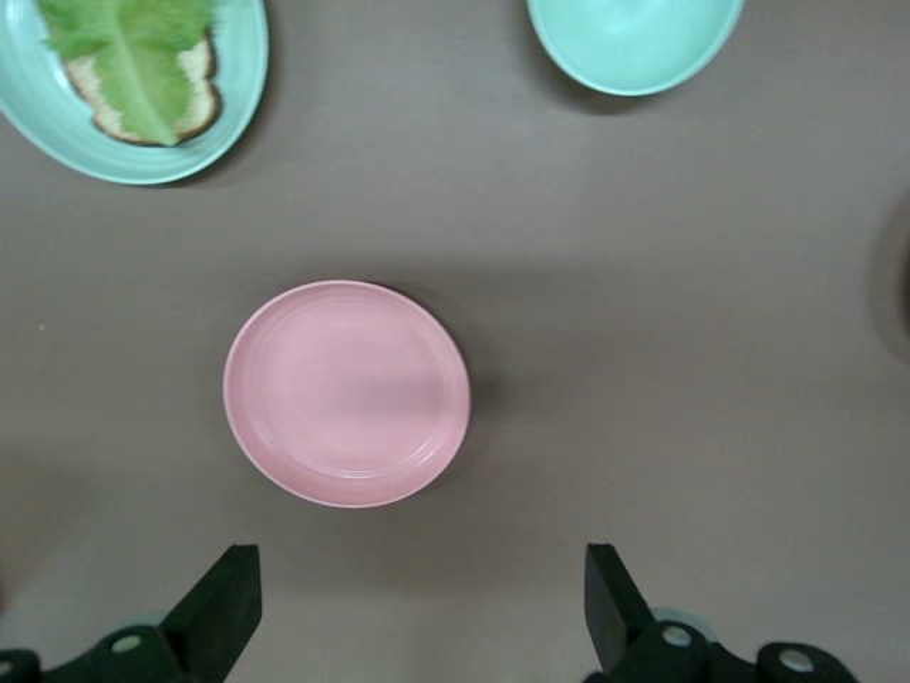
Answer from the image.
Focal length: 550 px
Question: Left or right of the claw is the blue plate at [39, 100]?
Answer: Left

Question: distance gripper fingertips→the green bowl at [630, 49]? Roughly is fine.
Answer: Roughly 0.37 m

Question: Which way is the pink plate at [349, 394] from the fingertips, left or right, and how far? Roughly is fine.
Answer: Left by 0.08 m

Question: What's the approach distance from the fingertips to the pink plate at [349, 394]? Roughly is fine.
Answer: Roughly 0.30 m

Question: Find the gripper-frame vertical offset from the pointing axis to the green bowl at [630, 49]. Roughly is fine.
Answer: Up by 0.25 m

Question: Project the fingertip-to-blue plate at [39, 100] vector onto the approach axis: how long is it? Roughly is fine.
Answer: Roughly 0.24 m

